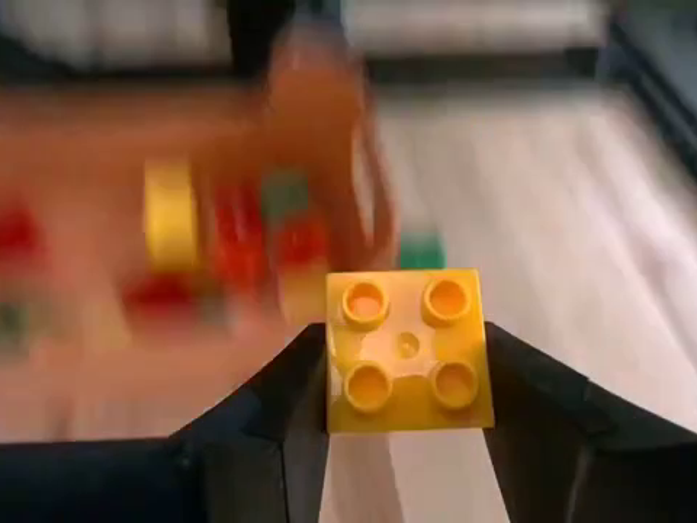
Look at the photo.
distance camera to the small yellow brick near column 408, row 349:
91 millimeters
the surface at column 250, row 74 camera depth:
402 millimeters
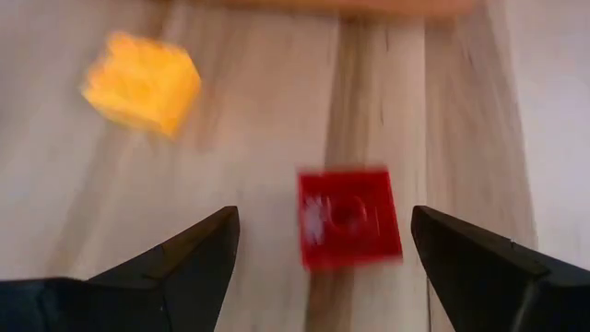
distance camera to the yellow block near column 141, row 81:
119 millimeters
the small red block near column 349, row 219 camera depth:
101 millimeters
